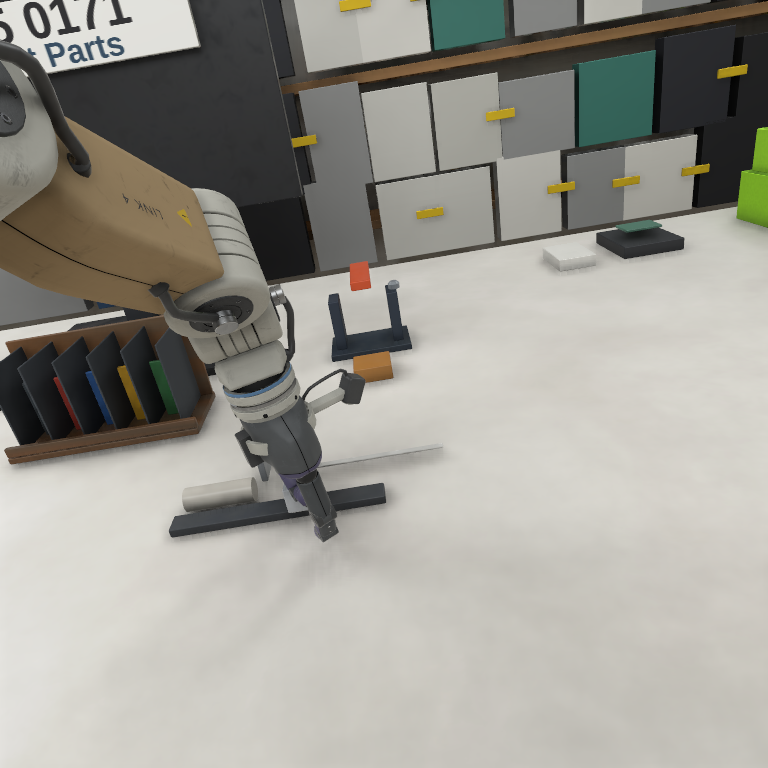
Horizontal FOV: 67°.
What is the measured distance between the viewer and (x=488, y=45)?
1964 mm

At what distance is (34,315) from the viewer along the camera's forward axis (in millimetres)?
2002

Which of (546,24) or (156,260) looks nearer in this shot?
(156,260)

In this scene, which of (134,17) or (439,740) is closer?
(439,740)

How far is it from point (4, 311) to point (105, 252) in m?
2.101

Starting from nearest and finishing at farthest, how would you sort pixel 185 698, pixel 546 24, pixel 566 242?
pixel 185 698 → pixel 566 242 → pixel 546 24

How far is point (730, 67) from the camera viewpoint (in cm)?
177.7

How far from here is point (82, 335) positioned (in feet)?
2.851

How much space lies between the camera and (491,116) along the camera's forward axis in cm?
179.9

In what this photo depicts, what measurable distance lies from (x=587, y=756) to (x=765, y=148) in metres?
1.382

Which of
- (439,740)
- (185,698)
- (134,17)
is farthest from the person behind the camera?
(134,17)

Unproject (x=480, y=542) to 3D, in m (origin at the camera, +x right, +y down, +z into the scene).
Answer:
(0.093, 0.152, 0.553)

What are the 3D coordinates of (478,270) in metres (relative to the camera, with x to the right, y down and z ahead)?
(0.220, -0.265, 1.343)

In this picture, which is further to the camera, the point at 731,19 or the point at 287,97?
the point at 731,19

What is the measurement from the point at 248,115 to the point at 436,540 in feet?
3.185

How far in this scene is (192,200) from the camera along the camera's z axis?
344mm

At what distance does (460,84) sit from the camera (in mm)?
1761

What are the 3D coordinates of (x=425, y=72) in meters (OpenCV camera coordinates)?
(0.133, -1.001, 1.850)

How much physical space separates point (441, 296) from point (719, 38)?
1.351 m

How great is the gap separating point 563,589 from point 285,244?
1.664m

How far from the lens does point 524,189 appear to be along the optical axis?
190.8cm

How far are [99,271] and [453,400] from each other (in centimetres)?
58.8

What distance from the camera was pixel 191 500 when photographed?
654mm
